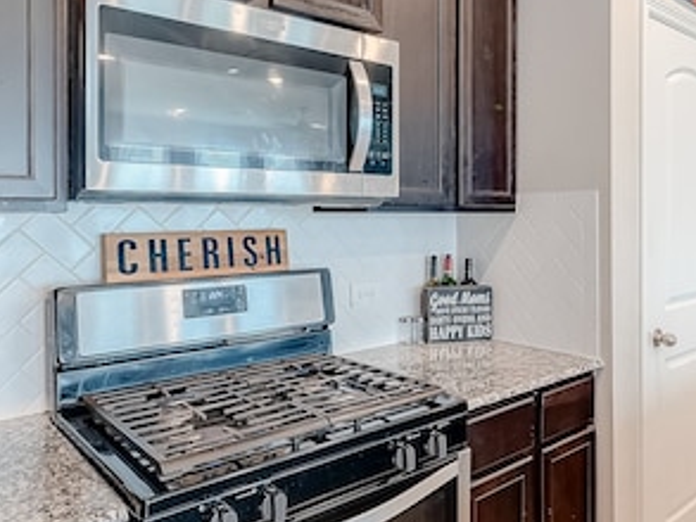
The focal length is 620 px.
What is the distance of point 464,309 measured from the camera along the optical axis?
89.9 inches

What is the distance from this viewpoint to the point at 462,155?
2028 millimetres

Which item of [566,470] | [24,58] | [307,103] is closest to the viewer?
[24,58]

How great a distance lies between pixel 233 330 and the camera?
179 centimetres

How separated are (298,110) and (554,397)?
114 centimetres

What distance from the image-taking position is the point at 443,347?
2.23 metres

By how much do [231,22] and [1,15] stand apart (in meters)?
0.44

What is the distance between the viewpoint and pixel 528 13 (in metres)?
2.13

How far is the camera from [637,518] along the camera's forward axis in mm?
2092

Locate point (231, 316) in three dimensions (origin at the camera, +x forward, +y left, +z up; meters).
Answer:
(1.79, 0.32, -0.15)

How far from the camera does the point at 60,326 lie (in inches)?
60.7

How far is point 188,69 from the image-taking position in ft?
4.53

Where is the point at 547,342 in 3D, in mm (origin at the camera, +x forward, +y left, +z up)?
(2154, -703, -280)

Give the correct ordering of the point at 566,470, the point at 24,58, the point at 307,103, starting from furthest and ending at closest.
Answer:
the point at 566,470 > the point at 307,103 > the point at 24,58

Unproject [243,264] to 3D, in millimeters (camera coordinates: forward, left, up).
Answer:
(1852, 295, -3)

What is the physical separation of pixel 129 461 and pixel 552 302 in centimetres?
145

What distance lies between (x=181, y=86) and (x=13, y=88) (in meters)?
0.31

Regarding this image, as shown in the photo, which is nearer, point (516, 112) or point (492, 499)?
point (492, 499)

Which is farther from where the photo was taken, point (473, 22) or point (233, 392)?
point (473, 22)

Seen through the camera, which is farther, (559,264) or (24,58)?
(559,264)

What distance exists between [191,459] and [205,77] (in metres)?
0.80

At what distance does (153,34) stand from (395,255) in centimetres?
121

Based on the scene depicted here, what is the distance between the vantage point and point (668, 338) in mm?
2120
